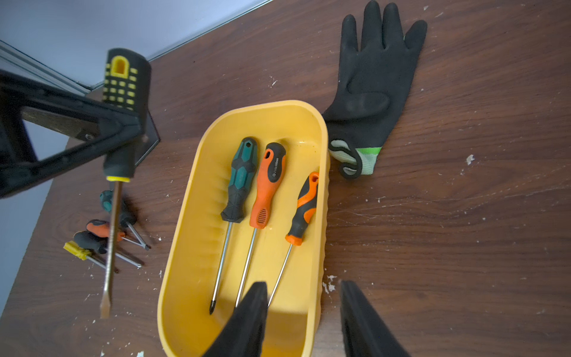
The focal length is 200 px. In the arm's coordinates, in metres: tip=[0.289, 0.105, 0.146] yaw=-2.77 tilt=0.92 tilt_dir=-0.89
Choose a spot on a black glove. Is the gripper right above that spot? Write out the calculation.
Black glove: pixel (374, 86)
Where the gripper would land: (348, 281)
Offset right in the picture ≈ 0.055 m
Offset up in the picture ≈ 0.206 m
Picture right, in the arm's axes = (cos(yaw), sin(yaw)) = (cos(-2.77), sin(-2.77)) = (-0.932, -0.363)
Picture up, in the arm's axes = (-sin(yaw), cos(yaw)) = (0.363, -0.932)
Move = offset right × picture right + offset up × picture up = 0.055 × (-0.932, -0.363) + 0.206 × (0.363, -0.932) = (0.024, -0.212) m
Goal = tip + move = (0.289, 0.105) + (0.024, -0.212) = (0.313, -0.107) m
Length of the move = √(0.024² + (-0.212)²) = 0.213 m
Lined up (within 0.02 m)? 0.213 ≥ 0.02, so no
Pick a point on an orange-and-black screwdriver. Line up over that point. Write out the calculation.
Orange-and-black screwdriver: pixel (304, 207)
Where the gripper would land: (348, 281)
Offset right in the picture ≈ -0.037 m
Offset up in the picture ≈ 0.070 m
Picture right, in the arm's axes = (cos(yaw), sin(yaw)) = (cos(-2.77), sin(-2.77)) = (-0.932, -0.363)
Picture up, in the arm's axes = (-sin(yaw), cos(yaw)) = (0.363, -0.932)
Move = offset right × picture right + offset up × picture up = -0.037 × (-0.932, -0.363) + 0.070 × (0.363, -0.932) = (0.060, -0.052) m
Goal = tip + move = (0.289, 0.105) + (0.060, -0.052) = (0.349, 0.053) m
Length of the move = √(0.060² + (-0.052)²) = 0.079 m
Lined up before the move (within 0.02 m)? 0.079 ≥ 0.02, so no
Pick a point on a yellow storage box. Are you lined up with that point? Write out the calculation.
Yellow storage box: pixel (191, 216)
Where the gripper would land: (348, 281)
Offset right in the picture ≈ -0.168 m
Offset up in the picture ≈ 0.063 m
Picture right, in the arm's axes = (cos(yaw), sin(yaw)) = (cos(-2.77), sin(-2.77)) = (-0.932, -0.363)
Picture up, in the arm's axes = (-sin(yaw), cos(yaw)) = (0.363, -0.932)
Move = offset right × picture right + offset up × picture up = -0.168 × (-0.932, -0.363) + 0.063 × (0.363, -0.932) = (0.179, 0.002) m
Goal = tip + move = (0.289, 0.105) + (0.179, 0.002) = (0.468, 0.107) m
Length of the move = √(0.179² + 0.002²) = 0.179 m
Lined up (within 0.02 m)? 0.179 ≥ 0.02, so no
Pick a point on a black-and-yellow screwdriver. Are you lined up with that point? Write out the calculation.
Black-and-yellow screwdriver: pixel (125, 80)
Where the gripper would land: (348, 281)
Offset right in the picture ≈ -0.130 m
Offset up in the picture ≈ 0.135 m
Picture right, in the arm's axes = (cos(yaw), sin(yaw)) = (cos(-2.77), sin(-2.77)) = (-0.932, -0.363)
Picture up, in the arm's axes = (-sin(yaw), cos(yaw)) = (0.363, -0.932)
Move = offset right × picture right + offset up × picture up = -0.130 × (-0.932, -0.363) + 0.135 × (0.363, -0.932) = (0.170, -0.079) m
Goal = tip + move = (0.289, 0.105) + (0.170, -0.079) = (0.459, 0.026) m
Length of the move = √(0.170² + (-0.079)²) = 0.187 m
Lined up (within 0.02 m)? 0.187 ≥ 0.02, so no
